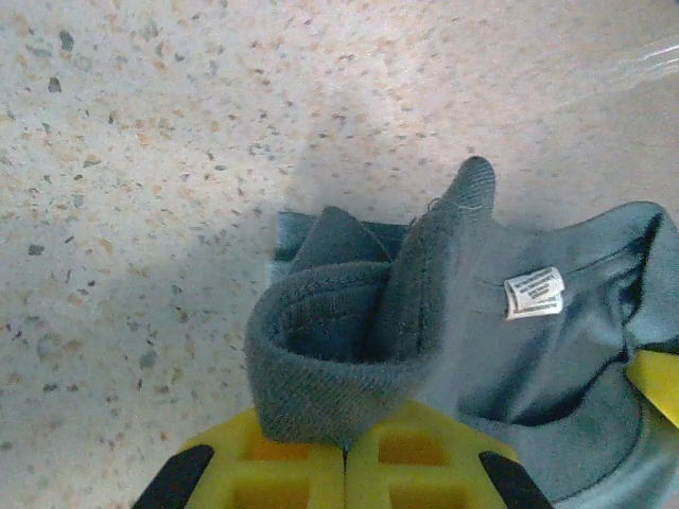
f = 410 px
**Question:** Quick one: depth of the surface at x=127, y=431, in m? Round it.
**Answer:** Maybe 0.11 m.

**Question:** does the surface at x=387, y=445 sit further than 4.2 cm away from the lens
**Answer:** yes

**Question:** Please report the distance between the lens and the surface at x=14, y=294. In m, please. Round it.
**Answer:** The depth is 0.09 m.

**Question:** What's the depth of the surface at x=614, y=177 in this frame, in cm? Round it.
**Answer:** Roughly 33 cm.

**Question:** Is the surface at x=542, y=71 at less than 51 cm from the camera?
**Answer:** yes

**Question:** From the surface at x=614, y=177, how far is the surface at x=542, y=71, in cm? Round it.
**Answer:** It comes to 13 cm.

